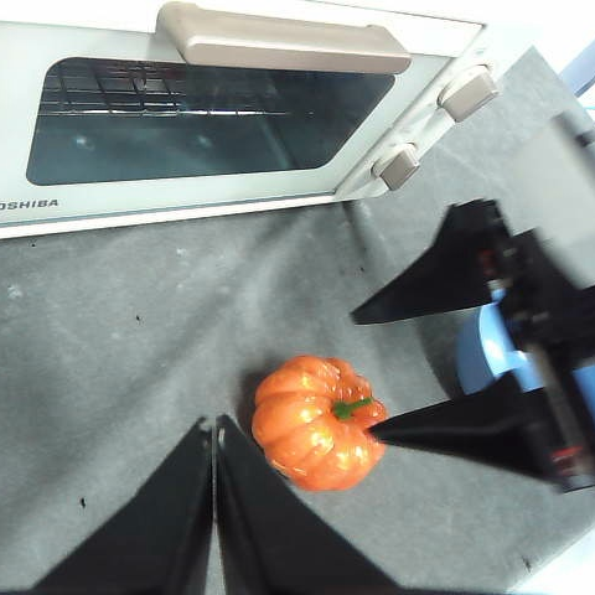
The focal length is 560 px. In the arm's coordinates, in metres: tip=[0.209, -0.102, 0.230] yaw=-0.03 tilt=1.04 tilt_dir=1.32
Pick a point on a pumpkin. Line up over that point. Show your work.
Pumpkin: at (316, 422)
Going straight down, the gripper lands: below the image
Offset right in the image ≈ 0.122 m
Offset up in the image ≈ 0.090 m
Image right, in the arm's axes = (cos(yaw), sin(yaw)) = (cos(-0.03), sin(-0.03)) = (1.000, -0.030)
Image up, in the arm's axes = (-sin(yaw), cos(yaw)) = (0.030, 1.000)
Move = offset right * image right + offset up * image up = 0.122 * (1.000, -0.030) + 0.090 * (0.030, 1.000) = (0.125, 0.086) m
Target = tip + move = (0.209, -0.102) + (0.125, 0.086) = (0.334, -0.016) m
Length of the move = sqrt(0.125^2 + 0.086^2) = 0.152 m
Lined up before moving (within 0.02 m)? 0.152 >= 0.02, so no
